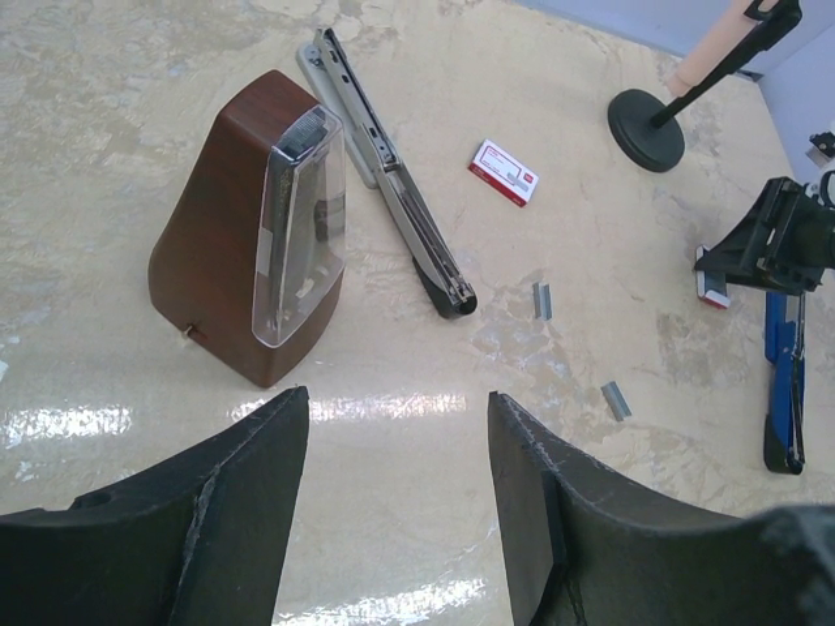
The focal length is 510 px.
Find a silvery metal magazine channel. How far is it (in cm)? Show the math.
Position in the image: (322, 59)
Edges: (368, 186), (405, 166)
Size in the image = √((405 − 368)² + (186 − 166)²) = 42 px
True size ≈ 3.6 cm
Distance = focal length × true size ÷ size in the image = 510 × 3.6 ÷ 42 = 43.7 cm
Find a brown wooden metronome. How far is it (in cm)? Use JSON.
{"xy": [248, 260], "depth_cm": 24.0}
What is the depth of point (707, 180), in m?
0.671
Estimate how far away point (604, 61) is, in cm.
66.2
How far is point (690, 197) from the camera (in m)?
0.642
